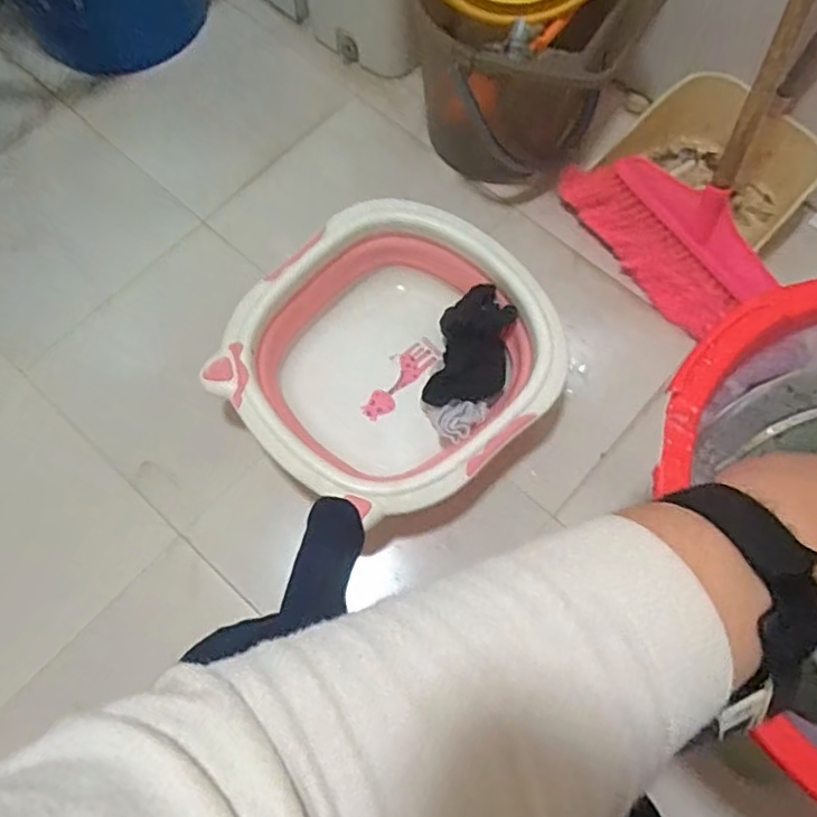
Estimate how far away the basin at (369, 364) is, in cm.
75.7
